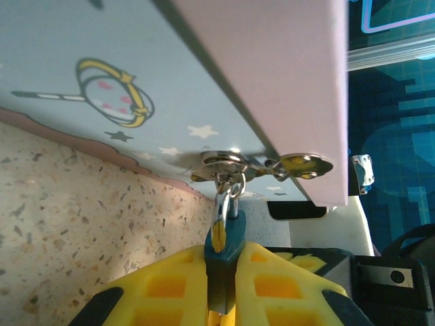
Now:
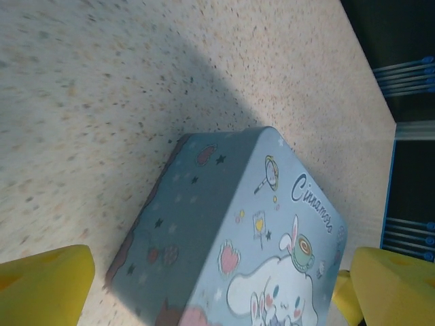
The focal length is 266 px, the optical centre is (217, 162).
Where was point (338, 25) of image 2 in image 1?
out of view
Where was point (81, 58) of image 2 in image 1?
out of view
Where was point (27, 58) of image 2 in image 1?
out of view
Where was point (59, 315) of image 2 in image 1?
on the gripper
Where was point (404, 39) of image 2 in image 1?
out of view
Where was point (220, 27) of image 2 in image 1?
out of view
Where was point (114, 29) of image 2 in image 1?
out of view
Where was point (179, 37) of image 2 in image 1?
out of view
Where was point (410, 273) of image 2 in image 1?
on the gripper
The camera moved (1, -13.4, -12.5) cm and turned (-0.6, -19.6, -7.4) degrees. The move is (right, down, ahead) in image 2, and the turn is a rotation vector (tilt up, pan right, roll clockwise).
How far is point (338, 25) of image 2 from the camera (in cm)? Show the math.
Same point in image 1: out of view, so can't triangulate
Depth by eye ≈ 40.6 cm
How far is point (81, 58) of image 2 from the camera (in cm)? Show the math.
Same point in image 1: out of view, so can't triangulate
Depth by eye ≈ 14.9 cm
